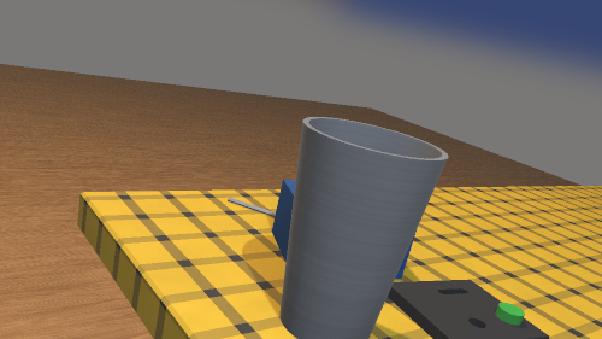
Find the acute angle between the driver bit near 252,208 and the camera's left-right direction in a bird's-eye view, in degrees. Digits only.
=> 20
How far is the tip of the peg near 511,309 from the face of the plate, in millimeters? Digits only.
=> 6
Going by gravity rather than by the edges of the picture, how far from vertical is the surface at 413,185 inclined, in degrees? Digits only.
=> 6
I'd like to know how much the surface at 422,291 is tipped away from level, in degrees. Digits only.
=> 0
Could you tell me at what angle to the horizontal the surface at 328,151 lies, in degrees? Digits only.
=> 84
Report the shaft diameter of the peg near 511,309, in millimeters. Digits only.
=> 16
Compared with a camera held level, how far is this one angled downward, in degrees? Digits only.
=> 15
